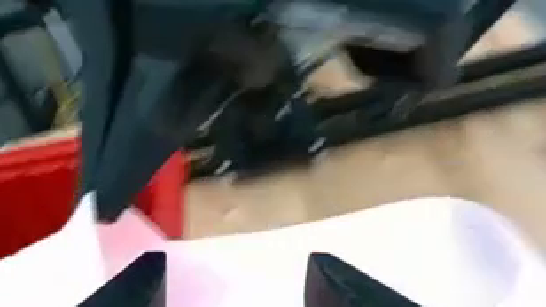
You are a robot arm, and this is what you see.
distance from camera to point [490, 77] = 28 inches
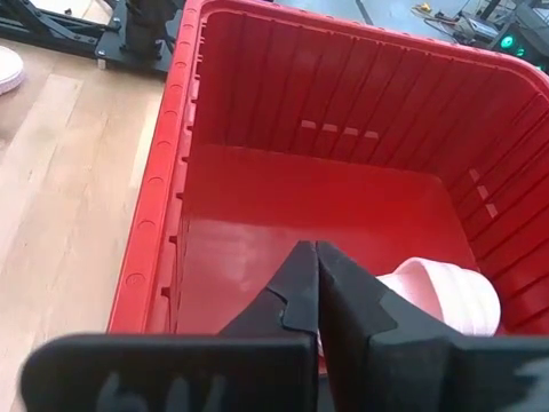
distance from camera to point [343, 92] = 19 inches
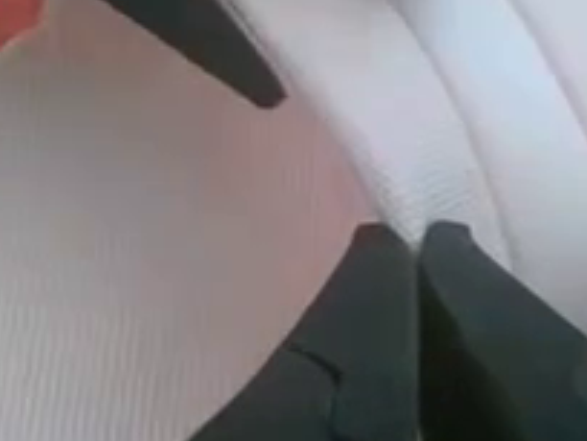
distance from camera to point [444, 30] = 5 inches
